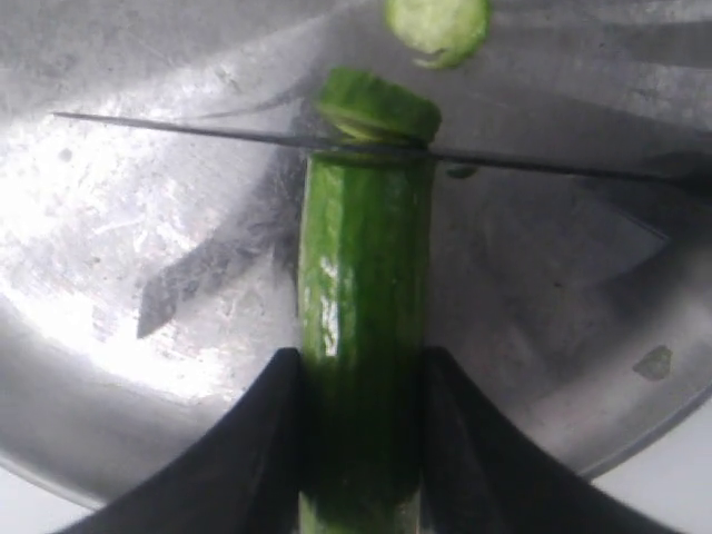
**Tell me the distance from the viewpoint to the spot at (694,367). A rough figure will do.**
Around 14 centimetres.

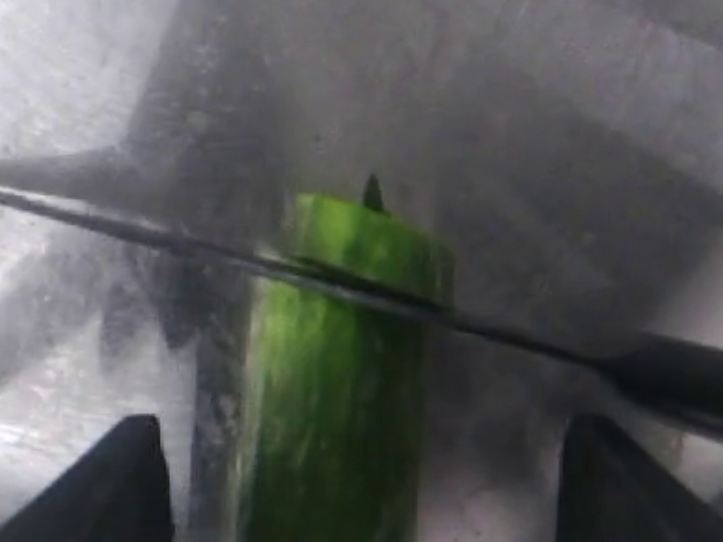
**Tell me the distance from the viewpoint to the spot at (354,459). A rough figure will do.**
Around 11 centimetres.

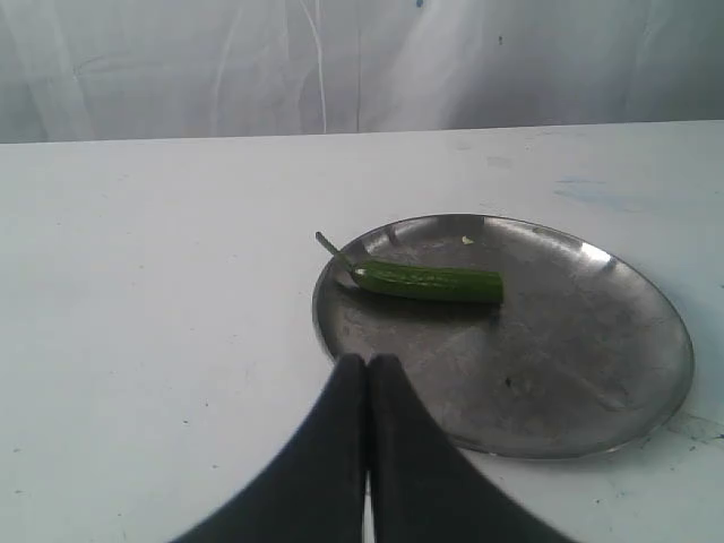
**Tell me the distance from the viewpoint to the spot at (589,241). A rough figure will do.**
Around 46 centimetres.

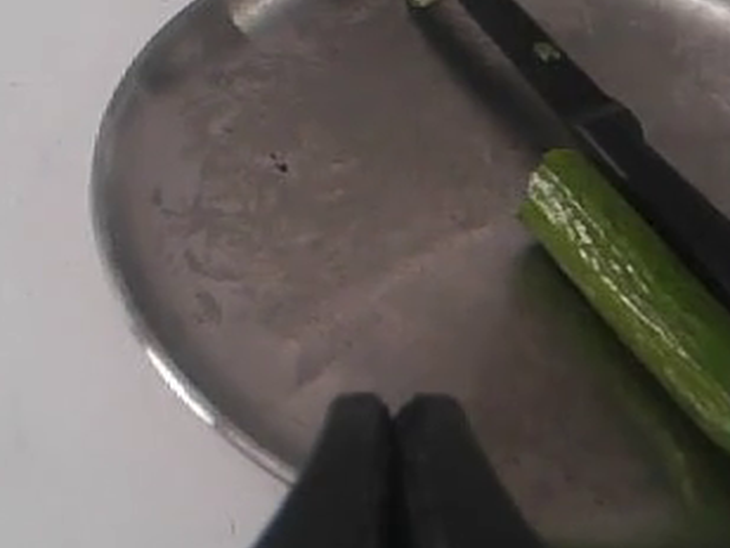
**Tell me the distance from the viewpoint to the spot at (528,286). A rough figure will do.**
Around 32 centimetres.

